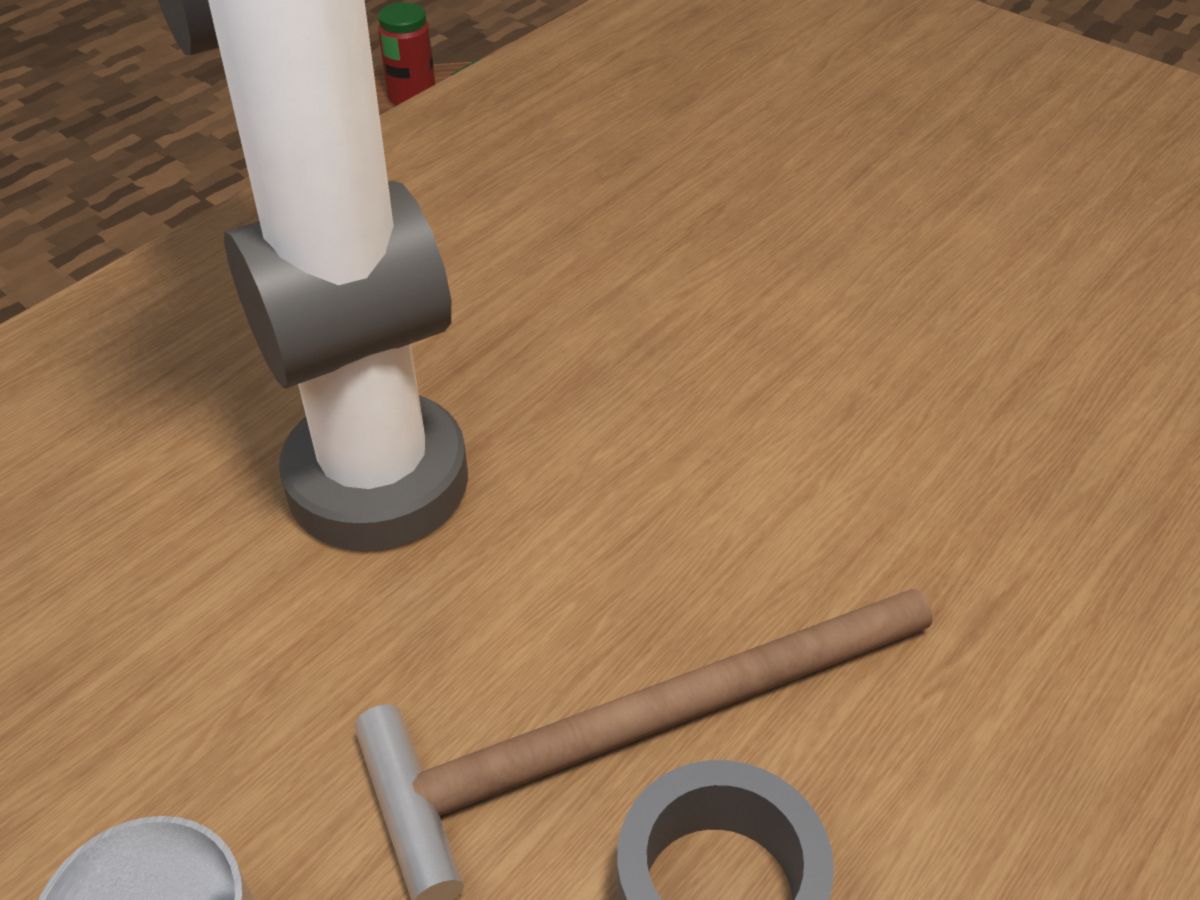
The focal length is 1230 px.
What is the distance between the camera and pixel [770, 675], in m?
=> 0.697 meters.
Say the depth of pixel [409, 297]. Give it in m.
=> 0.678 meters.
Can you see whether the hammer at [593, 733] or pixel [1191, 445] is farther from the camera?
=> Pixel [1191, 445].
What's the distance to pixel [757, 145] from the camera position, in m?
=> 1.113 meters.
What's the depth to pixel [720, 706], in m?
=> 0.694 meters.
